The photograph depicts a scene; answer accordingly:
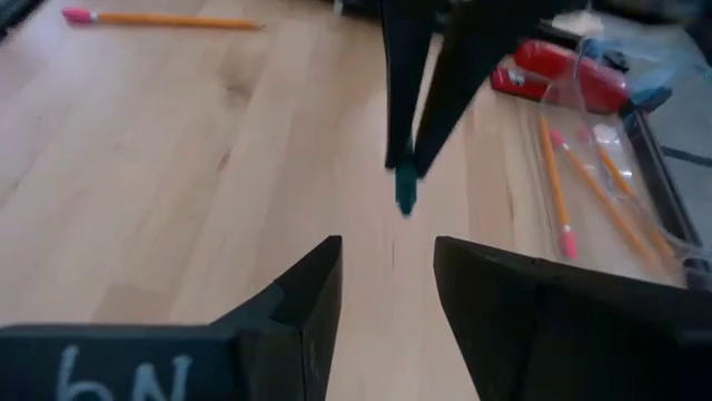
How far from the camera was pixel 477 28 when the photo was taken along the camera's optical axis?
0.117m

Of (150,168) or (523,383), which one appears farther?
(150,168)

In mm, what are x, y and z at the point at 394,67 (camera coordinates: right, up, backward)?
(14, 47, -128)

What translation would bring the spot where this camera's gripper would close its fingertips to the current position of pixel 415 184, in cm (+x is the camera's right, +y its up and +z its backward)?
(1.4, 2.5, -3.4)

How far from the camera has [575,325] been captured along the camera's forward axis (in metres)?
0.054

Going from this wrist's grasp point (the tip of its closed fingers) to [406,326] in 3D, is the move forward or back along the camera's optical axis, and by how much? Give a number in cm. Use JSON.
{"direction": "forward", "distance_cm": 17.5}

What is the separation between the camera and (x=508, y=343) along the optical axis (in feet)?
0.228

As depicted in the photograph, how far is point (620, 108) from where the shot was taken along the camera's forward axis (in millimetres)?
498

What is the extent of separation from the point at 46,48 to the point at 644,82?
724 mm

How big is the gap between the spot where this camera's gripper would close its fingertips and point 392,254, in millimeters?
208

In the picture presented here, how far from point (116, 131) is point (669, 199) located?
23.32 inches

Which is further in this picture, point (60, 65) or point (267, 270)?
point (60, 65)

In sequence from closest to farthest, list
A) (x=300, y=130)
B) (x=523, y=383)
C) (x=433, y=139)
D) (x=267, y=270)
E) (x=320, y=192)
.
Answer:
1. (x=523, y=383)
2. (x=433, y=139)
3. (x=267, y=270)
4. (x=320, y=192)
5. (x=300, y=130)

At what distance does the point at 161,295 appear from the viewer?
25.6 centimetres

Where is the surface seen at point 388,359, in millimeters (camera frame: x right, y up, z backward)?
(26, -119, -268)

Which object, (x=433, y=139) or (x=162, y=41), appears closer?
(x=433, y=139)

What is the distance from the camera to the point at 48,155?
290mm

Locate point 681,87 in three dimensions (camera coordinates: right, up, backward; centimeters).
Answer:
(50.7, 17.5, -55.1)

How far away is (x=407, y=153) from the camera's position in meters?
0.143

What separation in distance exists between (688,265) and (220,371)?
0.510m

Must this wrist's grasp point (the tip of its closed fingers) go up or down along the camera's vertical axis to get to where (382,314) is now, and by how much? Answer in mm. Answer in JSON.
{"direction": "down", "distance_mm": 72}

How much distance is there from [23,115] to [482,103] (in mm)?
470

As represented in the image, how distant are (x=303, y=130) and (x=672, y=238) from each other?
0.422 m

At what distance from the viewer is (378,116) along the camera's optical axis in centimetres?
39.8

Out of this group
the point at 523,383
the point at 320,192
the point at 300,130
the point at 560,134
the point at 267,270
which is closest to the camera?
the point at 523,383

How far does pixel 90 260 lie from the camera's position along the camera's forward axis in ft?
0.844

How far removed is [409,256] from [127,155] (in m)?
0.259
